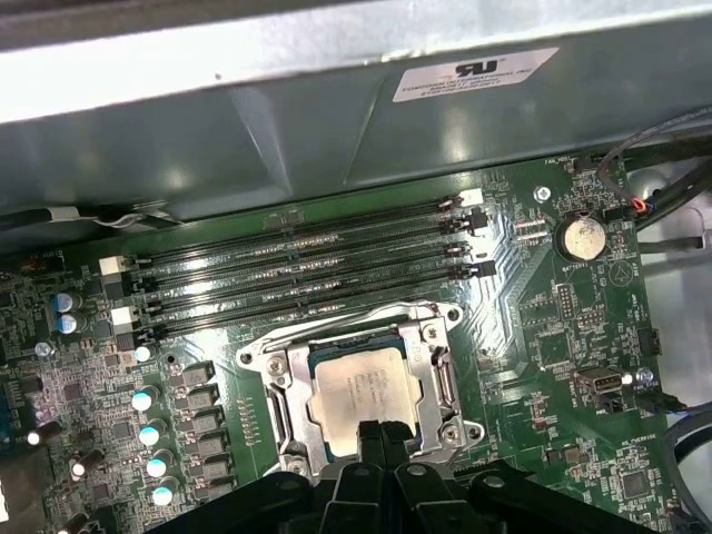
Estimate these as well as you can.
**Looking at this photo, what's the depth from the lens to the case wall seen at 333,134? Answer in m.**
0.112

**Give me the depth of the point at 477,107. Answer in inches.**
4.4

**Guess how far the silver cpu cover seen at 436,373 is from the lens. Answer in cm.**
19.5

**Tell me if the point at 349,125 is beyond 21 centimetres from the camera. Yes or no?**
No

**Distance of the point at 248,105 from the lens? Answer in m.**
0.085

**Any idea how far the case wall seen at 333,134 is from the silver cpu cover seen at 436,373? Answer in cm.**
12.3

